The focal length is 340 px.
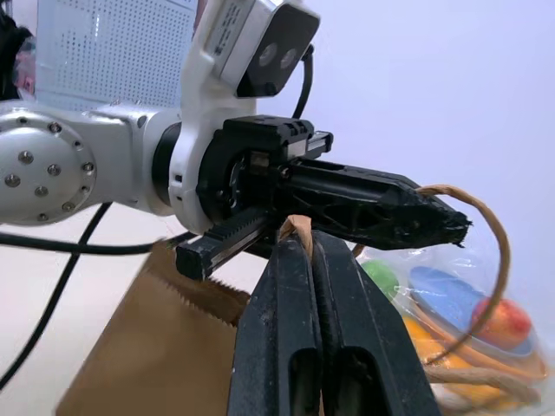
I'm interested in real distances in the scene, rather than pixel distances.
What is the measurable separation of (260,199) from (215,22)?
0.237 feet

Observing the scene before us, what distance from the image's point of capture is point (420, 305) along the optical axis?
18.80 inches

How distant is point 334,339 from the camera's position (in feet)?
0.20

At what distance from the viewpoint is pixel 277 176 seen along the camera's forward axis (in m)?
0.14

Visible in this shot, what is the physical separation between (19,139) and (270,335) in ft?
0.47

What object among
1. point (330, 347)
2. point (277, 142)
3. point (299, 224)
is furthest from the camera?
point (277, 142)

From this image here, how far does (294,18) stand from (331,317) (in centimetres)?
11.9

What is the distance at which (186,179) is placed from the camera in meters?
0.15

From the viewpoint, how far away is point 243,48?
13.2 centimetres

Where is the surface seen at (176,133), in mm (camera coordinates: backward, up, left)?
(-169, 36, 47)

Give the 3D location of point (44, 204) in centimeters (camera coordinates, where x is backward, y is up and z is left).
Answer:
(-15.8, 0.1, 10.5)

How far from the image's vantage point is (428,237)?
4.72 inches

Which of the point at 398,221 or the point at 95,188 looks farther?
the point at 95,188

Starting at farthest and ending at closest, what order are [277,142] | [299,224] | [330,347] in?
[277,142], [299,224], [330,347]

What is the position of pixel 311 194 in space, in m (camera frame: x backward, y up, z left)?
(-0.138, 0.005, -0.016)

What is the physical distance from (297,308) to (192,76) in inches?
4.34

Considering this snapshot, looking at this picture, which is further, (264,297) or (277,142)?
(277,142)

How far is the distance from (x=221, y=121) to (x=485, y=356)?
440 mm

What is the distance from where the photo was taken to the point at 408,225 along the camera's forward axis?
0.12 meters

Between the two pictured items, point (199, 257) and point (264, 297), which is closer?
point (264, 297)

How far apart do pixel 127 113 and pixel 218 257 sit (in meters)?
0.10

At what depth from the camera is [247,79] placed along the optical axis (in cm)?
14.1

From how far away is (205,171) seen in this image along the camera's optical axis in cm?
15.3
